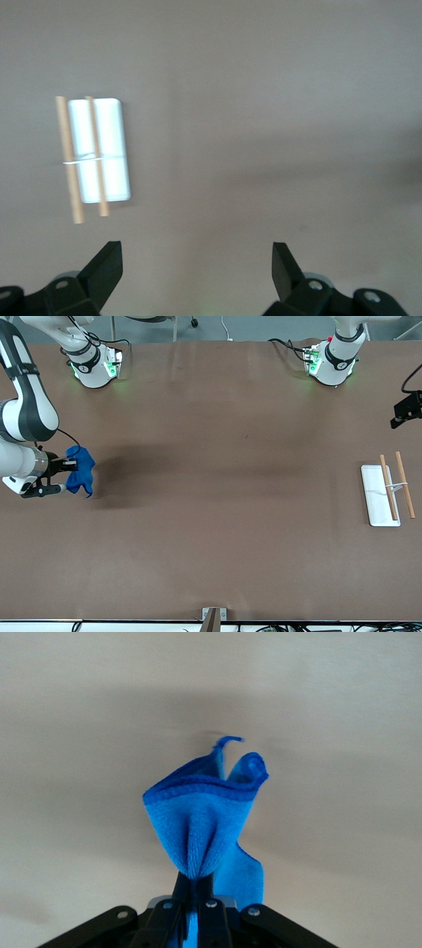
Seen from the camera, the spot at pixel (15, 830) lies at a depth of 16.4 inches.
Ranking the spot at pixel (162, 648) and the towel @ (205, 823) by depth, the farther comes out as the spot at pixel (162, 648).
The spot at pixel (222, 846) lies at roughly 5.8 inches from the camera.
